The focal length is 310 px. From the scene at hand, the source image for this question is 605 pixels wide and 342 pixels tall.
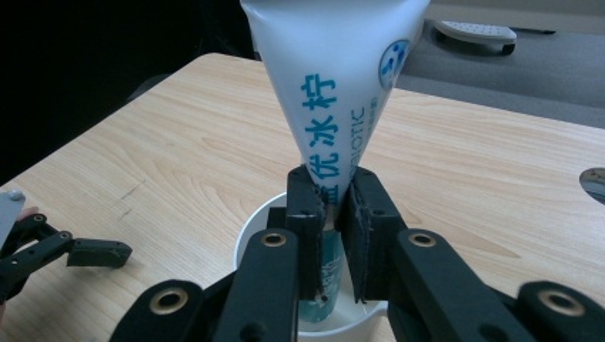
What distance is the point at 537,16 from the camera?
1.04 m

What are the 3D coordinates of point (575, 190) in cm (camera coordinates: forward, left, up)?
(26.7, -23.7, -1.7)

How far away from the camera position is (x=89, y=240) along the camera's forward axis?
0.770 feet

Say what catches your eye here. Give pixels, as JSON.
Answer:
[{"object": "white round cup", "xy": [251, 231]}]

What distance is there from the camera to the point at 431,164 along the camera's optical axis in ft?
0.99

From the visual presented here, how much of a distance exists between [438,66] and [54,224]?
1.69 meters

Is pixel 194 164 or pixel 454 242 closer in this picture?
pixel 454 242

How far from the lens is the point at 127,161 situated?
0.35m

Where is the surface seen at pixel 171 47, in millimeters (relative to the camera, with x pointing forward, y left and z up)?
(1479, 623, 590)

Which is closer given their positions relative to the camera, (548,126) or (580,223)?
(580,223)

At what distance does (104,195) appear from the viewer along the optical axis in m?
0.32

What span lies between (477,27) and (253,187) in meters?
1.76

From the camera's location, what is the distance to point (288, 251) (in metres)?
0.07

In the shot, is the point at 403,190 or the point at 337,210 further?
the point at 403,190

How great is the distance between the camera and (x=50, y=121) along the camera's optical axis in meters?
1.16

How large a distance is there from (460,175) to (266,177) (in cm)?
18.5

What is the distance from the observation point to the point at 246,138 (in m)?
0.36

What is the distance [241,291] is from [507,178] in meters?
0.30
